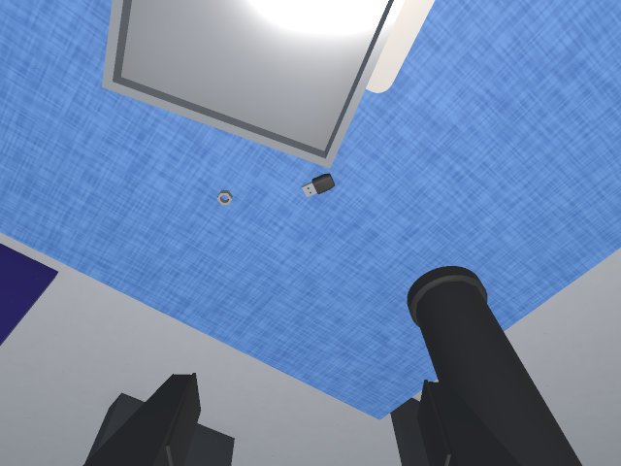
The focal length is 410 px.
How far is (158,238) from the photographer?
0.435 m

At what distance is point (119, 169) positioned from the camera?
1.290 ft

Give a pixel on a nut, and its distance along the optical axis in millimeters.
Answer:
[222,200], 411 millimeters

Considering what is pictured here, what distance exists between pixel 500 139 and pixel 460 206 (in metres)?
0.076

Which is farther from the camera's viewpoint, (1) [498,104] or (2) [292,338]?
(2) [292,338]

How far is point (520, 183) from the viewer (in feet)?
1.360

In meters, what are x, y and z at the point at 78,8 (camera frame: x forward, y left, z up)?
(0.321, 0.183, 0.177)

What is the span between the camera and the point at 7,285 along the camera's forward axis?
4.686 ft

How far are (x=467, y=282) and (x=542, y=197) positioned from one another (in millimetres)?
117

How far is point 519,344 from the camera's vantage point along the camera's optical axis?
190.9 centimetres

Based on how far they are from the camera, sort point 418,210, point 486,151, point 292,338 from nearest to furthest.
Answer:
point 486,151
point 418,210
point 292,338

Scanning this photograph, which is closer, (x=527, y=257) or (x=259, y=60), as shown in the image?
(x=259, y=60)

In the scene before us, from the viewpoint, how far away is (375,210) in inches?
16.77

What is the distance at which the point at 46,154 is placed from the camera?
38.3 cm

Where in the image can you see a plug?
(318,184)

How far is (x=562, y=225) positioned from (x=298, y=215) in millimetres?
287

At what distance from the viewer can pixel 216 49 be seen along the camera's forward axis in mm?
338

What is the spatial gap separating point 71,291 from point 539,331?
6.691ft

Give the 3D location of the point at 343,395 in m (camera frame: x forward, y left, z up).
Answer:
(0.584, -0.046, -0.232)
